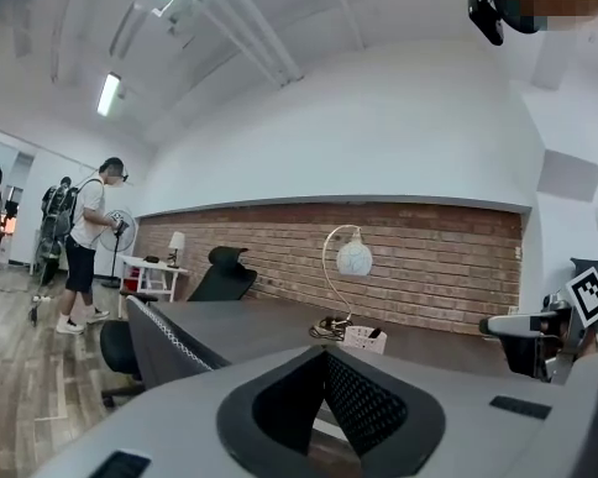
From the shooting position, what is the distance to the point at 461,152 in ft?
2.44

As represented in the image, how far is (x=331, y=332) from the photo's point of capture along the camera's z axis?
22.74 inches

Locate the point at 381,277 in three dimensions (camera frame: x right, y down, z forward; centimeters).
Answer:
(46.1, 21.5, 97.0)

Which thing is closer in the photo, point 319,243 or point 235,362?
point 235,362

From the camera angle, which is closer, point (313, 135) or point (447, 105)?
point (447, 105)

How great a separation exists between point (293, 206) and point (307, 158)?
36.2cm

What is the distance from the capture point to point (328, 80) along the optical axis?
138.9cm

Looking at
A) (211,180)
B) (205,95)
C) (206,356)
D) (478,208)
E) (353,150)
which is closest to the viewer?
(206,356)

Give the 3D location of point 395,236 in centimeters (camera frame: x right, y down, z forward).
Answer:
(55.1, -1.9, 97.6)

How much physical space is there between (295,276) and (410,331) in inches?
30.81

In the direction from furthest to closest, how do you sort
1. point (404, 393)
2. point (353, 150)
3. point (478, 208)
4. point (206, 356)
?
1. point (353, 150)
2. point (478, 208)
3. point (206, 356)
4. point (404, 393)

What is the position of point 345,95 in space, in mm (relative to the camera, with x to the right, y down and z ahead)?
(331, -1133, 1243)

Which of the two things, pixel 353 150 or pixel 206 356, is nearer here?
pixel 206 356

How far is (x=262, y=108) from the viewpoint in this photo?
5.765 feet

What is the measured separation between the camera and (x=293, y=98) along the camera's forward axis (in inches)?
60.88

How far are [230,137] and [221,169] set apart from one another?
1.395 ft

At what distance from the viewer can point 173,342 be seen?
28.3cm

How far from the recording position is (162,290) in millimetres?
1656

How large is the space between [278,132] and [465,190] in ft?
4.72

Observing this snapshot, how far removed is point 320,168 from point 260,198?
50.9cm

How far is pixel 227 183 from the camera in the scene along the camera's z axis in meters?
1.68

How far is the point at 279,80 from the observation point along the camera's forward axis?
1.65m

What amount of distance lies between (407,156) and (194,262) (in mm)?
2154
